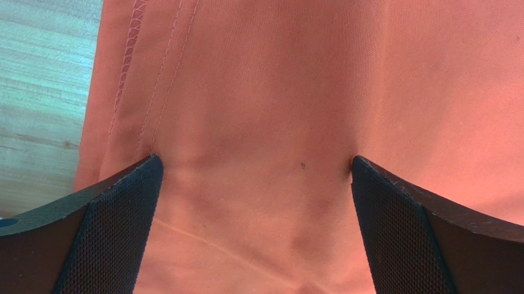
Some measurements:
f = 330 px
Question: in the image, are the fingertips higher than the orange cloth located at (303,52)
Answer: Nope.

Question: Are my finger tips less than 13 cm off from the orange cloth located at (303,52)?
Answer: Yep.

